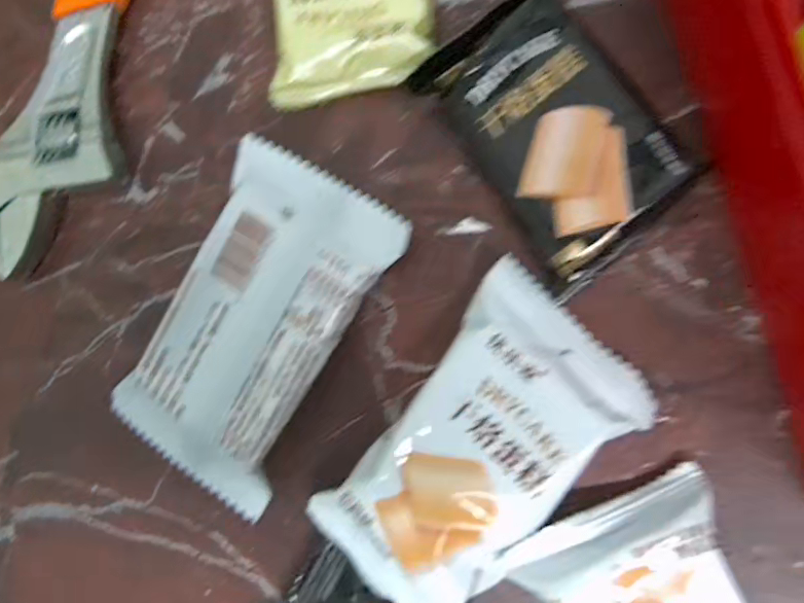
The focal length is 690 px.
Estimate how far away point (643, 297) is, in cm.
19.1
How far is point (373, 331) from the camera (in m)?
0.207
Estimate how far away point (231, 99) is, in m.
0.226
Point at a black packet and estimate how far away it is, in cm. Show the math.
Location: (523, 65)
Edge pixels: (460, 35), (634, 232)
Apparent span = √((634 - 460)² + (232 - 35)²) = 263 px
True span ≈ 6.8 cm
Distance from the camera = focal length · true span / apparent span = 690 · 6.8 / 263 = 17.8 cm
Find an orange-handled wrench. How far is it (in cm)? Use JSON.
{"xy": [57, 150], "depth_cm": 22.4}
